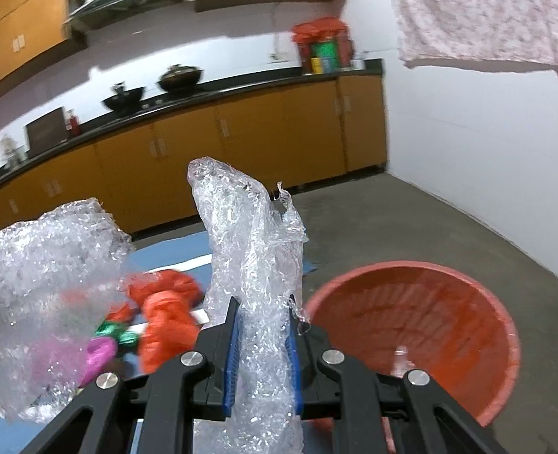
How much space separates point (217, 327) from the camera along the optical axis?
0.09 m

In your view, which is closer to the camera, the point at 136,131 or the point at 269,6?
the point at 136,131

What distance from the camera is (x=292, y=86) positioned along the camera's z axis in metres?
1.54

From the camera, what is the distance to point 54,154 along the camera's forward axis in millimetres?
1246

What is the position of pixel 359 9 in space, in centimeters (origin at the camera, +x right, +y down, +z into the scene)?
(61.3, -158.8, 152.7)

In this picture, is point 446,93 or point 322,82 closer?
point 446,93

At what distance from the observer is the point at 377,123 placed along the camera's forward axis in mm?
1798

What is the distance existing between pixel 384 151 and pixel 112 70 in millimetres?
2122

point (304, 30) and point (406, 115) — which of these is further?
point (304, 30)

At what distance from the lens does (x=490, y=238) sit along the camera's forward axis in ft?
3.68

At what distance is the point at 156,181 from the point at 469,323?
164.7 centimetres

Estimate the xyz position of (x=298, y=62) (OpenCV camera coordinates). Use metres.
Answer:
(0.169, -1.319, 1.973)

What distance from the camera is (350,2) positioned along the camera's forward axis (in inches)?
61.70

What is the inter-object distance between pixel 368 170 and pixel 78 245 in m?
2.12

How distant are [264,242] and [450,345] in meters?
0.39

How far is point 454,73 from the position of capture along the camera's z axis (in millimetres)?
1069

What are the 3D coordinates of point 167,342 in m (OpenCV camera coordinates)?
(-0.112, 0.116, 0.249)

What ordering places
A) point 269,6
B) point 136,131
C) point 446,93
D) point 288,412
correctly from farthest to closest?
point 269,6 → point 136,131 → point 446,93 → point 288,412

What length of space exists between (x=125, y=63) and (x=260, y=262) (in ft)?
7.29

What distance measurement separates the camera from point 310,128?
5.550ft

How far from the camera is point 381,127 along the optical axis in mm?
1818

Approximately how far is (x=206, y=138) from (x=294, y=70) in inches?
40.40

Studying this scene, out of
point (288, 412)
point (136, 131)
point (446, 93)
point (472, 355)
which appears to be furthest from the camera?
point (136, 131)
